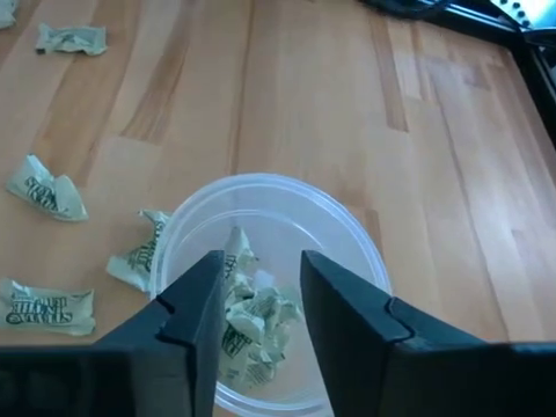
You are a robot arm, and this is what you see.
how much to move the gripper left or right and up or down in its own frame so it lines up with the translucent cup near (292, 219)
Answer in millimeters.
Right by 19 mm; down by 21 mm.

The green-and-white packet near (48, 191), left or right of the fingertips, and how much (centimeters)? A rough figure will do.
Left by 13 cm.

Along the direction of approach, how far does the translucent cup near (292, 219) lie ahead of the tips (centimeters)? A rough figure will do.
Around 9 cm.

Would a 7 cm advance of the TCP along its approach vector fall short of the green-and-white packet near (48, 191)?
Yep.

